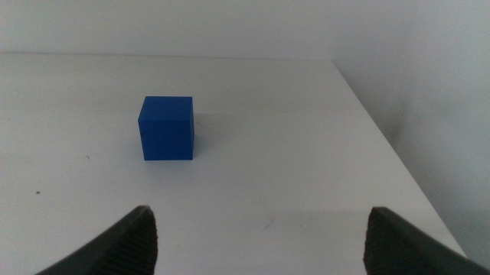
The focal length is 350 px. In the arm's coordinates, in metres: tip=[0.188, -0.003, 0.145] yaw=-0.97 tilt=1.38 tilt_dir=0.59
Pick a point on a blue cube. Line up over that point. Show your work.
Blue cube: pixel (165, 119)
Spot straight below the gripper: below the image
Error right in the image ≈ -0.084 m
Error up in the image ≈ 0.225 m
Image right, in the arm's axes = (cos(yaw), sin(yaw)) = (cos(-0.97), sin(-0.97)) = (0.565, -0.825)
Image up, in the arm's axes = (-sin(yaw), cos(yaw)) = (0.825, 0.565)
Move = error right × image right + error up × image up = -0.084 × (0.565, -0.825) + 0.225 × (0.825, 0.565) = (0.138, 0.196) m
Target = tip + move = (0.188, -0.003) + (0.138, 0.196) = (0.326, 0.193) m
Length of the move = √(0.138² + 0.196²) = 0.240 m
Lined up to begin with (within 0.02 m)? 0.240 ≥ 0.02, so no
